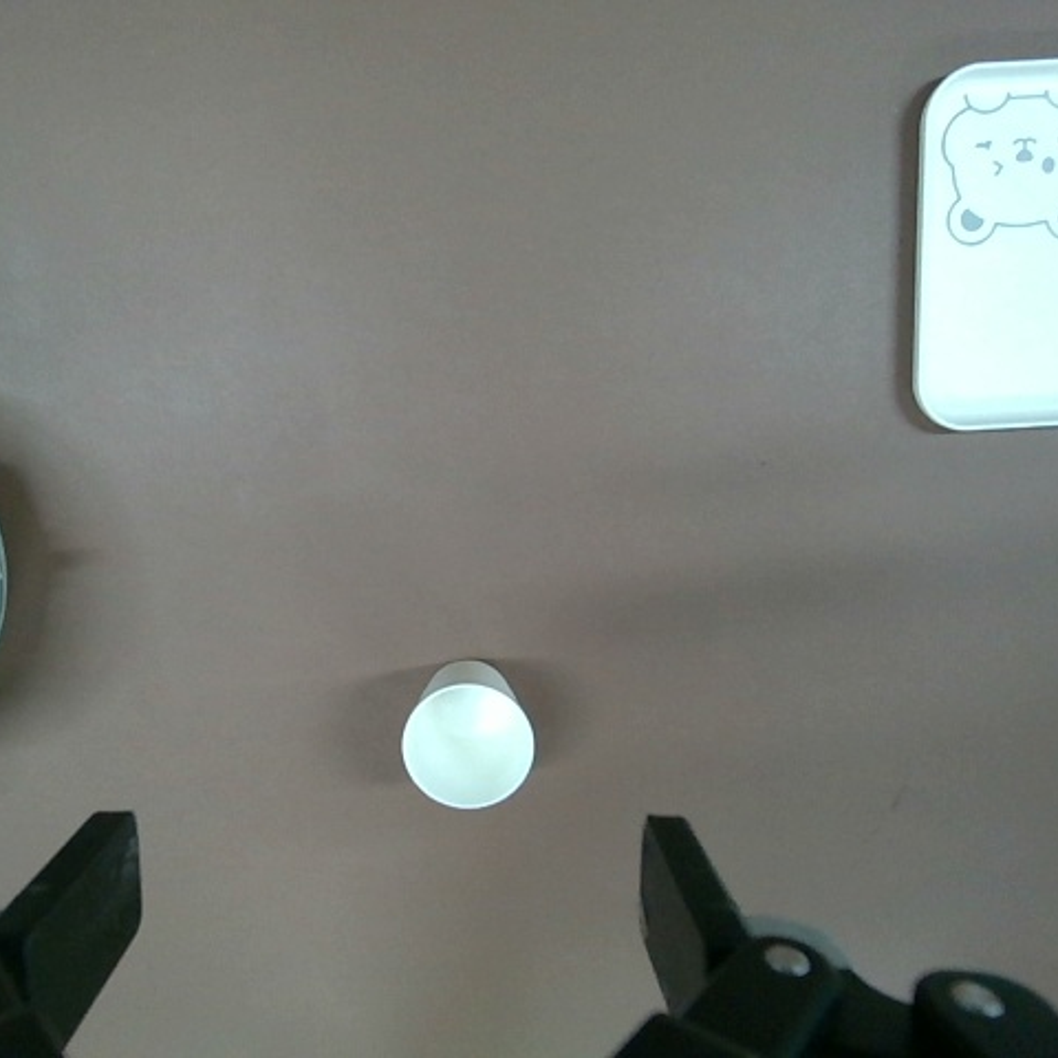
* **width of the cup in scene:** 78 mm
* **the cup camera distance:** 495 mm
